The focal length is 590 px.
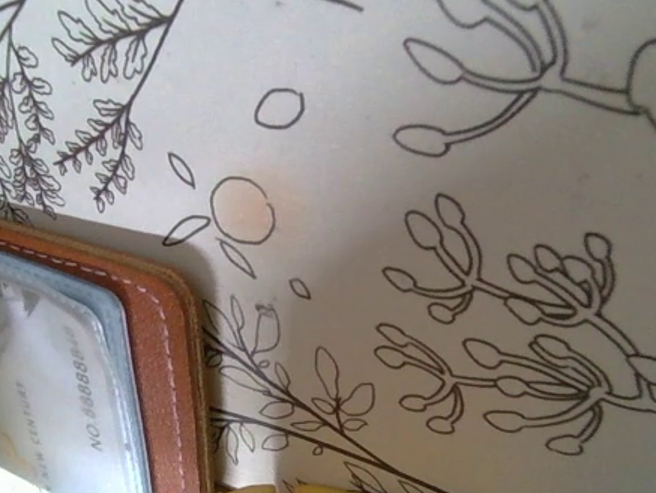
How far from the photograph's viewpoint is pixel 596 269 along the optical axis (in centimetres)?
5.7

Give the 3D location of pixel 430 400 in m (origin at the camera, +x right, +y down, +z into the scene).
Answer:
(0.012, 0.019, 0.071)

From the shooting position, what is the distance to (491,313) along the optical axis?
0.208 ft

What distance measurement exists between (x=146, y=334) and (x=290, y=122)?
3.7cm

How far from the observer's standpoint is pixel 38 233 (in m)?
0.088

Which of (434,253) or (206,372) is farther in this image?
(206,372)

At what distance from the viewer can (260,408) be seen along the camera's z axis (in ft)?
0.276

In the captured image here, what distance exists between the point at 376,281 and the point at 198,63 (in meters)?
0.032

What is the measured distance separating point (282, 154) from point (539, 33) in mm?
28

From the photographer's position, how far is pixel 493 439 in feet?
0.228

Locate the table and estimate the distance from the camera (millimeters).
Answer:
[521,424], 67 millimeters

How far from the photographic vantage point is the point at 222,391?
0.086m

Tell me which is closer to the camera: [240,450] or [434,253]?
[434,253]

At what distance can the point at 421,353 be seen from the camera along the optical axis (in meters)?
0.069

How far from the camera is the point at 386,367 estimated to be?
72 mm

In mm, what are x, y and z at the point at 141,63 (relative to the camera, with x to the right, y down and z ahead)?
(-22, -22, 69)
